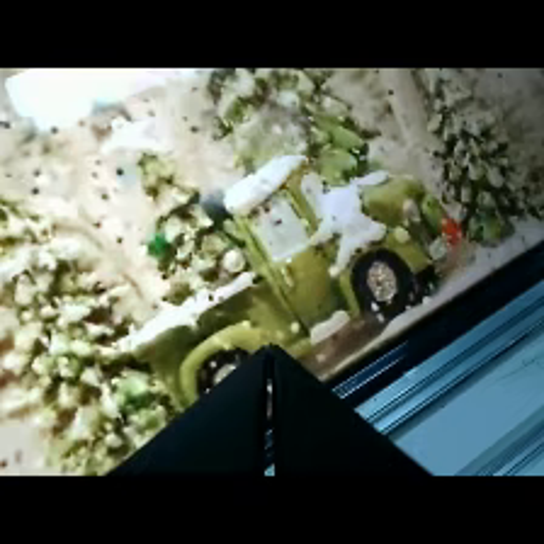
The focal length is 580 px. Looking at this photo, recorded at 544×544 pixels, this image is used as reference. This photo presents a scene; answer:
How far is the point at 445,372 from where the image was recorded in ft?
1.81

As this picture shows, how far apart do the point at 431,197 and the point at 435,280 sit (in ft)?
0.26

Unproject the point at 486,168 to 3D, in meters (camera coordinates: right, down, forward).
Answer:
(0.229, -0.111, 0.573)

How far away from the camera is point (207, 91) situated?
49.3 centimetres

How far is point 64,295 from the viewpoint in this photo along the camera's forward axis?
45.0 cm

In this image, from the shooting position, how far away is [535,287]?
0.59 metres

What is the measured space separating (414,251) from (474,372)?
0.13 meters

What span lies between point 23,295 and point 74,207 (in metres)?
0.08

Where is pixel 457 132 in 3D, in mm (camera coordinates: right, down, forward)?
(198, -145, 565)

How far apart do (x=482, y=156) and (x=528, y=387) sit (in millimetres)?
232

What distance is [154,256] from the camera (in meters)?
0.47

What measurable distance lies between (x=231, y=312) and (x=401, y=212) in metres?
0.19

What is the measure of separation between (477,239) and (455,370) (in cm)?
12.9

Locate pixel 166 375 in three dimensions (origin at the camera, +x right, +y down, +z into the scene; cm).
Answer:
(-7.0, 7.6, 47.1)

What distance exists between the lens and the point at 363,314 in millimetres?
526

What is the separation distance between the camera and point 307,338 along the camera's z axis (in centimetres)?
50.8

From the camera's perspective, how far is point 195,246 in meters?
0.48

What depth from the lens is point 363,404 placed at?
0.53 metres
